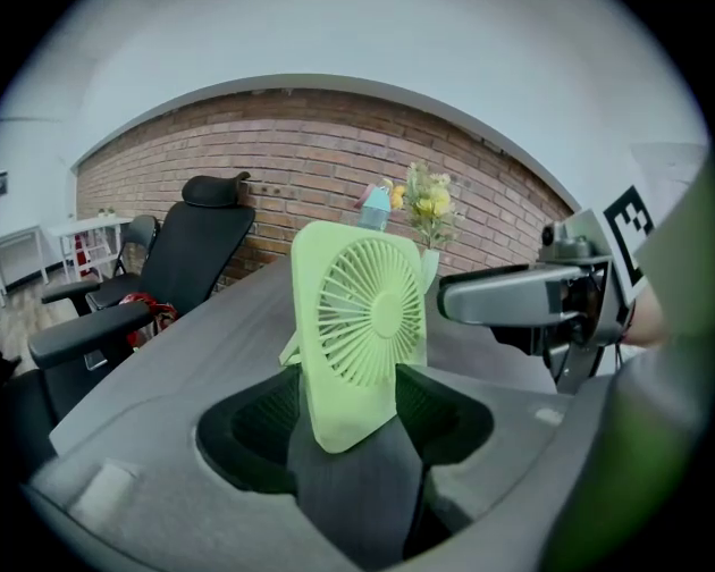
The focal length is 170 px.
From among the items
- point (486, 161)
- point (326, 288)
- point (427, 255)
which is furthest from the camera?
point (486, 161)

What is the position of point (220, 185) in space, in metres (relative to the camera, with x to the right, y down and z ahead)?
(-0.517, -0.379, 0.485)

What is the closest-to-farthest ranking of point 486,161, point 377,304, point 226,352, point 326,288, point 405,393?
1. point 405,393
2. point 326,288
3. point 377,304
4. point 226,352
5. point 486,161

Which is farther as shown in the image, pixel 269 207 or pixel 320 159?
pixel 269 207

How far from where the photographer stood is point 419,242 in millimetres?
712

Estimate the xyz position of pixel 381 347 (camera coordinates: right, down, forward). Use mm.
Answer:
(19, 47, 126)

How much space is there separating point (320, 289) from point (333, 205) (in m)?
0.651

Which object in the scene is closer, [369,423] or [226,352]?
[369,423]

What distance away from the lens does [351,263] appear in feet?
0.396

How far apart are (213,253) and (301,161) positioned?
0.487 meters

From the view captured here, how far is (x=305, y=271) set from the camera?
97mm

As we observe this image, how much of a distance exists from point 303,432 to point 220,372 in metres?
0.099

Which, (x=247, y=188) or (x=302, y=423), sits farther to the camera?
(x=247, y=188)

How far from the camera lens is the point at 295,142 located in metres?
0.553

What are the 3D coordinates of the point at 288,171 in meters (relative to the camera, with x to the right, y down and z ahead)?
(-0.283, -0.471, 0.598)

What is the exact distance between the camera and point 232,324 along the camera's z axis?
0.195 meters

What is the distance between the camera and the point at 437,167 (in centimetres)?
59.5

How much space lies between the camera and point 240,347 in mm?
167

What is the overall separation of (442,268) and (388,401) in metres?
0.747

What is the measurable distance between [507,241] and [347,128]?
919mm

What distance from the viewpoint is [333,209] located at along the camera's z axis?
66.1cm

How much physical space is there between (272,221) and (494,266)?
1.088 metres

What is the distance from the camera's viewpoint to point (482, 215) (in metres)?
0.661
